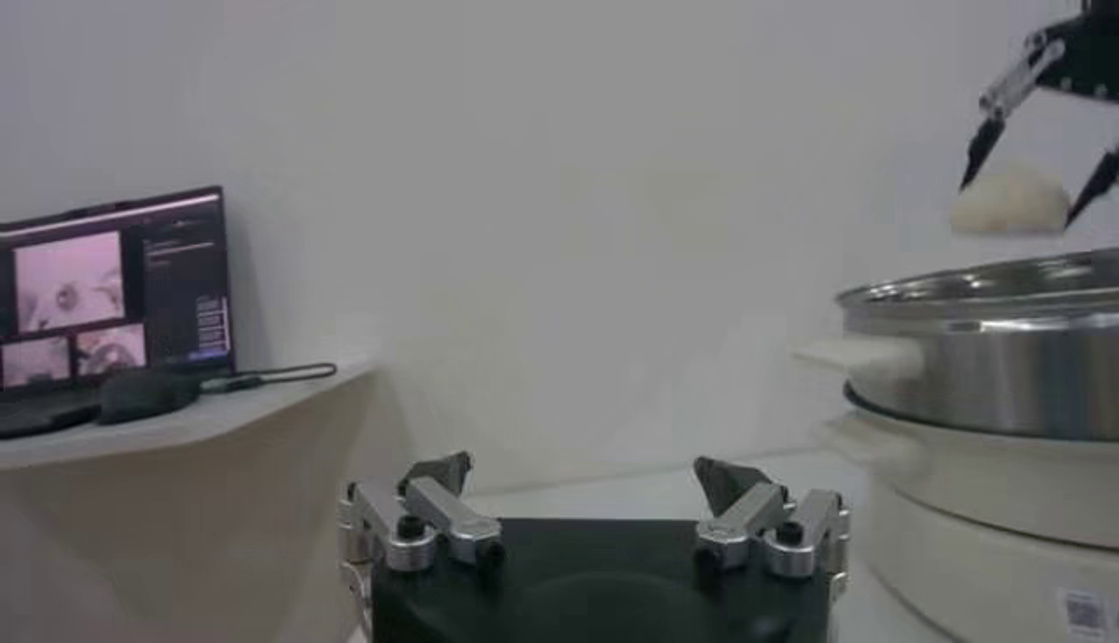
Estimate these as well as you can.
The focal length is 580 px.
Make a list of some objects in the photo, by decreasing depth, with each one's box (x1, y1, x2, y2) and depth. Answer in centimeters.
black laptop: [0, 187, 234, 439], 76.3 cm
black computer mouse: [96, 369, 201, 425], 48.9 cm

